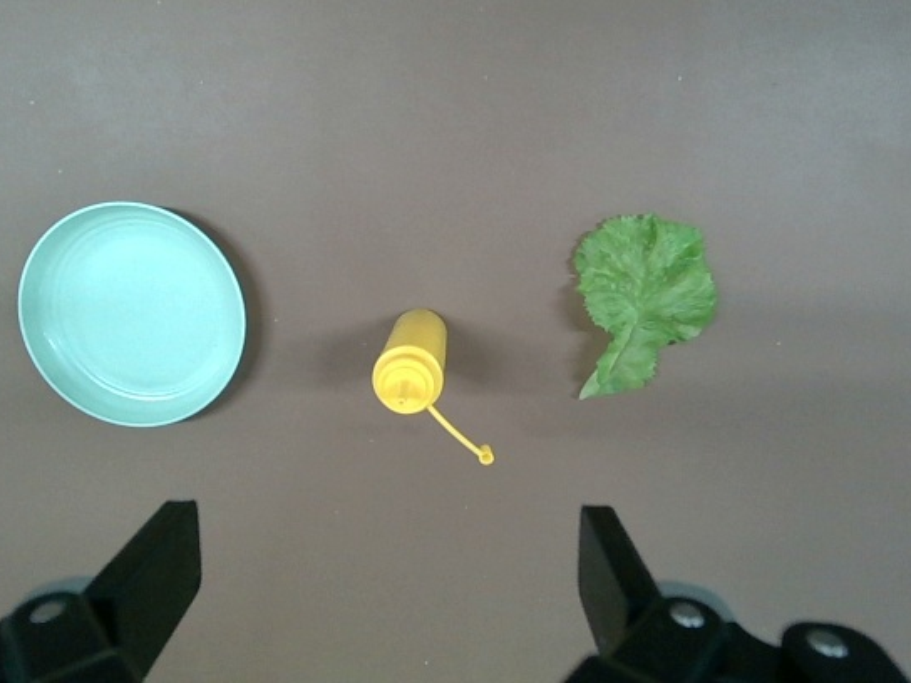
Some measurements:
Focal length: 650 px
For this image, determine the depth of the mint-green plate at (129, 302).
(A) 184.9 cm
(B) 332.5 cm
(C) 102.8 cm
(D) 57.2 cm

D

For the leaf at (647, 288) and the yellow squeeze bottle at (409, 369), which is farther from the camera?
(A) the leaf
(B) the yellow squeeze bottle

A

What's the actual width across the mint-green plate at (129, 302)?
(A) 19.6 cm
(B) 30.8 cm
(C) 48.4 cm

A

